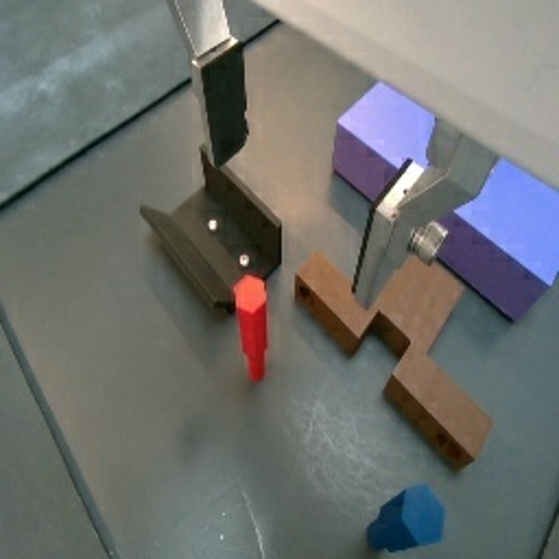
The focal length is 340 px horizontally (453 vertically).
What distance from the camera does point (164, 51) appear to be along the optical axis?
471 mm

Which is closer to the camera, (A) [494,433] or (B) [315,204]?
(A) [494,433]

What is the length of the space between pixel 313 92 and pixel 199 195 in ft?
0.69

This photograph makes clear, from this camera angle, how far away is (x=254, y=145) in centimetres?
43.7

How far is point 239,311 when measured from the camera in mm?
227

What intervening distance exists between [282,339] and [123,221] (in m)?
0.21

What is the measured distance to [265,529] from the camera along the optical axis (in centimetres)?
25.6

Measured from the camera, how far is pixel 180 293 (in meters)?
0.34

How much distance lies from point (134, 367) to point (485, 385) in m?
0.32

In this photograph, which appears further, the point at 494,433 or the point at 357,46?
the point at 494,433

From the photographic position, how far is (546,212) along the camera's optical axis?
12.50 inches

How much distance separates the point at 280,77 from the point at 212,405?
0.37 m

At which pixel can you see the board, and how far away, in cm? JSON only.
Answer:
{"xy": [389, 136], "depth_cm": 36.3}

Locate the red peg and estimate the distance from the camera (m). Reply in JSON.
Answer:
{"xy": [254, 328], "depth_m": 0.235}

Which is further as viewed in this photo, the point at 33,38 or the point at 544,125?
the point at 33,38

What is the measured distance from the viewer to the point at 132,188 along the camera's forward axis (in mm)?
405

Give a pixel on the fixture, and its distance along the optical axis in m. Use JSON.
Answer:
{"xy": [215, 241], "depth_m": 0.362}

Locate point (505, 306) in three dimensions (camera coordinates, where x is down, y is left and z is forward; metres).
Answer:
(0.020, -0.221, 0.322)

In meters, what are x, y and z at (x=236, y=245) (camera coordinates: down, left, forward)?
(-0.026, 0.038, 0.360)

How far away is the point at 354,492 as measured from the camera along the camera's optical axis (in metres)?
0.27
